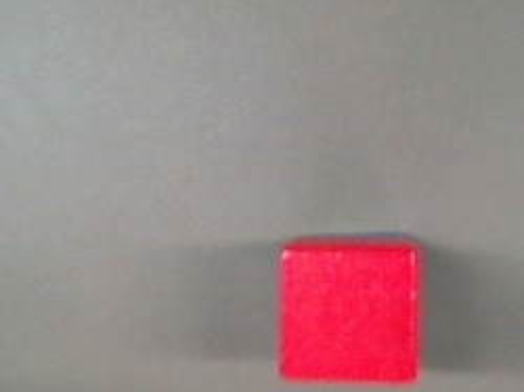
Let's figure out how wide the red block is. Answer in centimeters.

5.1 cm

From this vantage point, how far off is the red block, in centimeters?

30.3 cm

